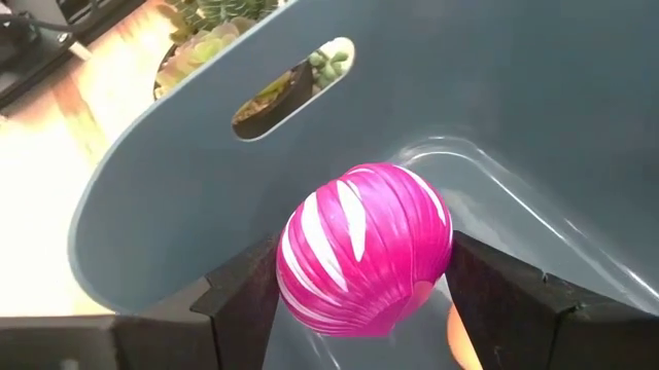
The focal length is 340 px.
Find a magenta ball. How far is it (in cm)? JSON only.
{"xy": [365, 250], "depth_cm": 7.9}
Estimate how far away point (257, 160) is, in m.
0.149
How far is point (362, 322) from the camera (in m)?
0.086
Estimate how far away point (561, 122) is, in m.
0.146
